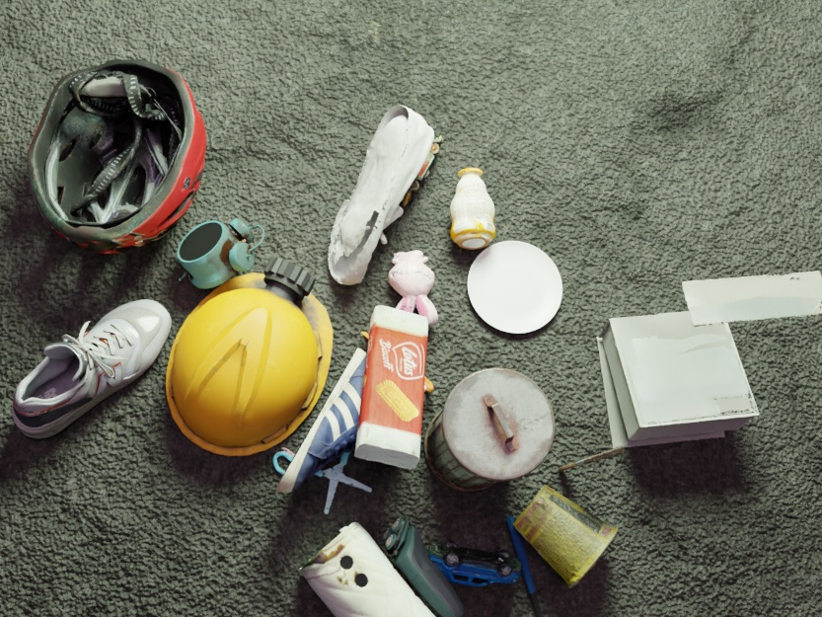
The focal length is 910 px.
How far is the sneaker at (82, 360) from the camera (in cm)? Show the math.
Opposite edges: (12, 418), (169, 312)
True size across the view ≈ 23.6 cm
Size in pixels = √((169 − 12)² + (418 − 312)²) = 189 px
Depth = focal length × true size / size in pixels = 910 × 23.6 / 189 = 113.6 cm
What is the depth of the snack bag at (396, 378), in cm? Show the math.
Opposite edges: (403, 310), (386, 464)
True size across the view ≈ 19.3 cm
Size in pixels = √((403 − 386)² + (464 − 310)²) = 155 px
Depth = focal length × true size / size in pixels = 910 × 19.3 / 155 = 113.3 cm
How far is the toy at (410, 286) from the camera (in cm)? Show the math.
Opposite edges: (423, 252), (428, 322)
True size across the view ≈ 9.6 cm
Size in pixels = √((428 − 423)² + (322 − 252)²) = 70 px
Depth = focal length × true size / size in pixels = 910 × 9.6 / 70 = 124.8 cm
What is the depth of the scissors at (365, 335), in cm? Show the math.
Opposite edges: (362, 329), (434, 391)
True size across the view ≈ 12.5 cm
Size in pixels = √((434 − 362)² + (391 − 329)²) = 95 px
Depth = focal length × true size / size in pixels = 910 × 12.5 / 95 = 119.7 cm
